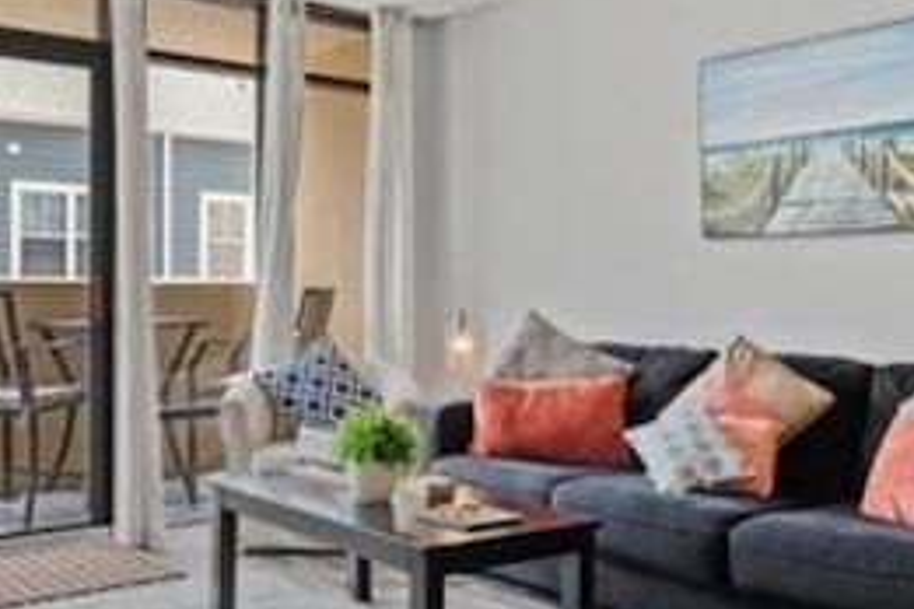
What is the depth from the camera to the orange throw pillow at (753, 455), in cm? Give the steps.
Edge pixels: (749, 415), (749, 495)
True size across the line of sight: about 25.0 cm
Size in pixels = 495 - 415 = 80 px
Focal length: about 1130 px
Distance from the camera = focal length * true size / size in pixels = 1130 * 25.0 / 80 = 353.1 cm
